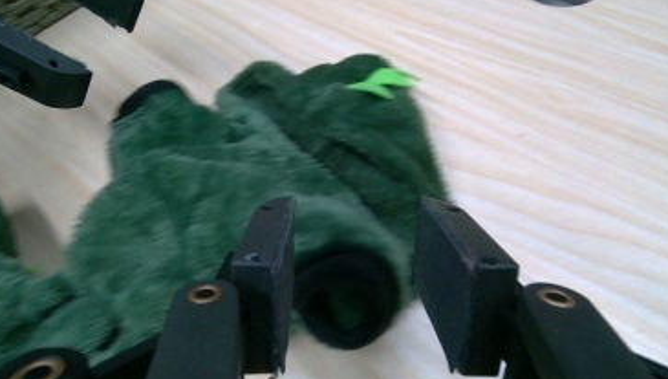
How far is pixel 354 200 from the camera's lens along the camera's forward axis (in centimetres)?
16.5

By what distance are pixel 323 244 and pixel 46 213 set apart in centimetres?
18.3

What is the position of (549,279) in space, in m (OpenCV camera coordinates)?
(0.090, 0.038, 0.169)

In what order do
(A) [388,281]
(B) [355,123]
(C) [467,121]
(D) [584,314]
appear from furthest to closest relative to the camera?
1. (C) [467,121]
2. (B) [355,123]
3. (A) [388,281]
4. (D) [584,314]

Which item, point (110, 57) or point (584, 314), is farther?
point (110, 57)

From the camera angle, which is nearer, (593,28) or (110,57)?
(593,28)

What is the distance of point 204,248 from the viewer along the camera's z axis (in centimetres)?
14.7

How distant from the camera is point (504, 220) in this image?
0.185 m

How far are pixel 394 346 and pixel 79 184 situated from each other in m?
0.193

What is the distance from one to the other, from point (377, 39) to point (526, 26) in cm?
9.0

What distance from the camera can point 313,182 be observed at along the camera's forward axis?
0.169 m

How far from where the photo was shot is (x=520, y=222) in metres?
0.184

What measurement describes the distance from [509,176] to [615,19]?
13.6 cm

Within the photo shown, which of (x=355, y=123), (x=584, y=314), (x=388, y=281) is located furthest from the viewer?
(x=355, y=123)

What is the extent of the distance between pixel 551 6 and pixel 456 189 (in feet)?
0.501

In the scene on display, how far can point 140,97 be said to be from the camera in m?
0.191

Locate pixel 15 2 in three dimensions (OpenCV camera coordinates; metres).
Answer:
(-0.231, -0.136, 0.280)

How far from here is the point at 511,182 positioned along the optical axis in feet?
0.640

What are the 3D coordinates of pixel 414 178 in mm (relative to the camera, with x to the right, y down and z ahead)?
(34, -5, 171)

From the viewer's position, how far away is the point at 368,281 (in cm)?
13.1

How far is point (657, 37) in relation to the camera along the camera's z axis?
0.234 meters

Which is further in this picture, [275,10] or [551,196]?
[275,10]

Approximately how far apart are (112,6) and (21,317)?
14.2 centimetres
